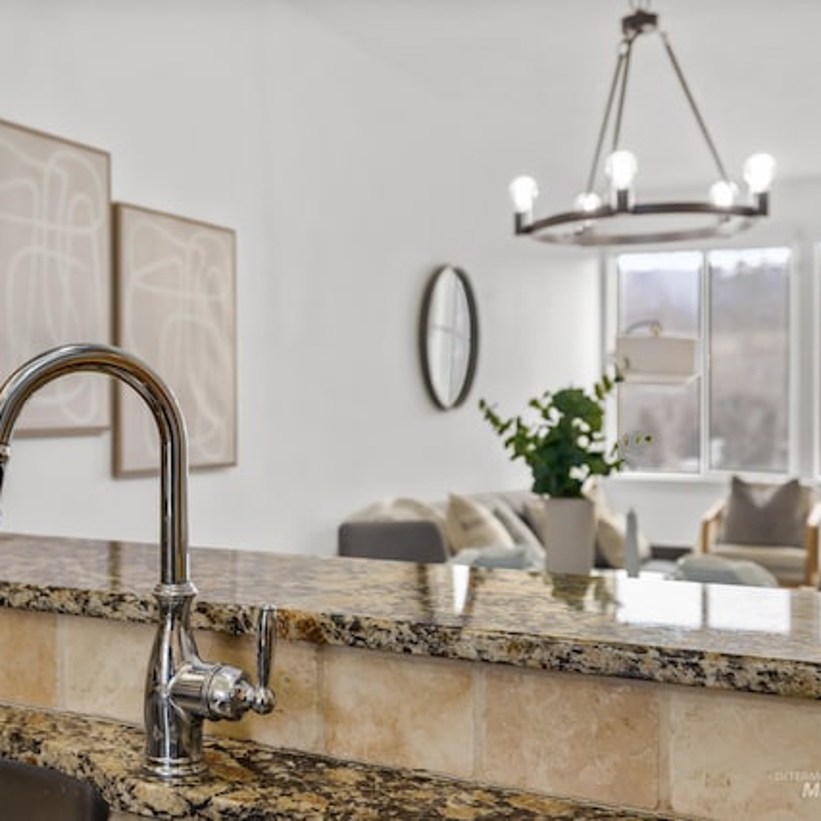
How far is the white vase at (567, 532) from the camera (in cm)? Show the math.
Edges: (570, 497), (570, 575)
True size ≈ 20.9 cm
Apparent size = 575 - 497 = 78 px
Focal length ≈ 1150 px
Distance from the camera = focal length · true size / apparent size = 1150 · 20.9 / 78 = 308.1 cm
